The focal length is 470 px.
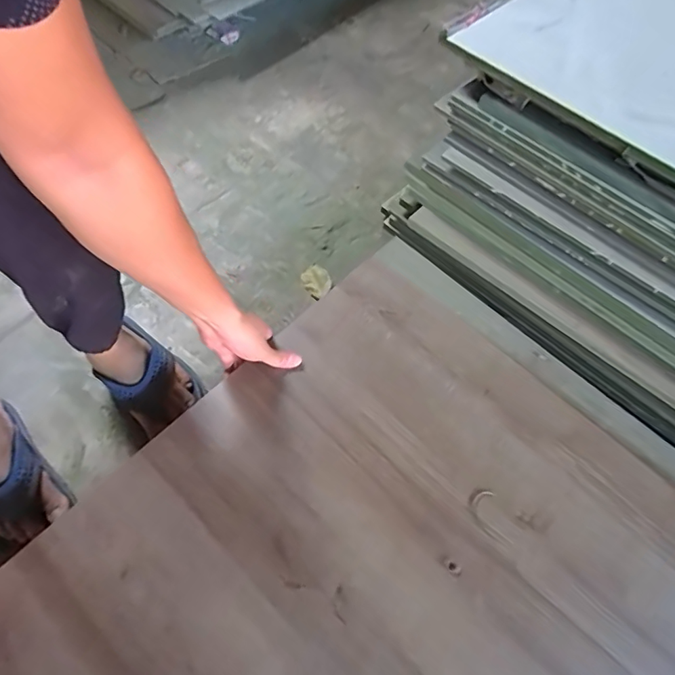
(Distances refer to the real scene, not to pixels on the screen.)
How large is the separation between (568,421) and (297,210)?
2.158ft

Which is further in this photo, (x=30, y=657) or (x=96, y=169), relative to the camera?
(x=30, y=657)

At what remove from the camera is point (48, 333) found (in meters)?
0.833

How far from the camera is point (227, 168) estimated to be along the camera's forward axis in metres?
1.073

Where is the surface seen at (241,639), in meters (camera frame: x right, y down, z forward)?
(-0.106, 0.333, 0.523)

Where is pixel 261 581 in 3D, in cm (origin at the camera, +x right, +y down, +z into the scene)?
(-8.9, 28.4, 55.3)

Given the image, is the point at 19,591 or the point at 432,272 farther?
the point at 432,272

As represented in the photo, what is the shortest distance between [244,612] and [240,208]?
30.50 inches

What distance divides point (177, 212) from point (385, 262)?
418mm

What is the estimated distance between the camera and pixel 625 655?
1.822ft

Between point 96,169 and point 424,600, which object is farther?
point 424,600

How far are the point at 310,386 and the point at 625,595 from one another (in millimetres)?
473

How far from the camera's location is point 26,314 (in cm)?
85.4

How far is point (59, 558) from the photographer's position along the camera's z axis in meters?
0.558

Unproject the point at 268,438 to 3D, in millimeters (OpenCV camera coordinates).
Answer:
(-92, 136, 636)

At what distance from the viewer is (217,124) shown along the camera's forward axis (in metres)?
1.163

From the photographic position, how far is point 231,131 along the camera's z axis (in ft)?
3.787

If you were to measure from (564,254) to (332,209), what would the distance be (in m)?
0.487

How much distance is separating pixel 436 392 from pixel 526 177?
1.120 ft

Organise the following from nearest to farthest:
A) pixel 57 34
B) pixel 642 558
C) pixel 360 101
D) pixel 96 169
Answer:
pixel 57 34
pixel 96 169
pixel 642 558
pixel 360 101

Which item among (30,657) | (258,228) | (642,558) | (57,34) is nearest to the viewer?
(57,34)

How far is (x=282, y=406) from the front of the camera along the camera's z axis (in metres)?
0.659

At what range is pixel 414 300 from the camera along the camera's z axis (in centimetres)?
74.4
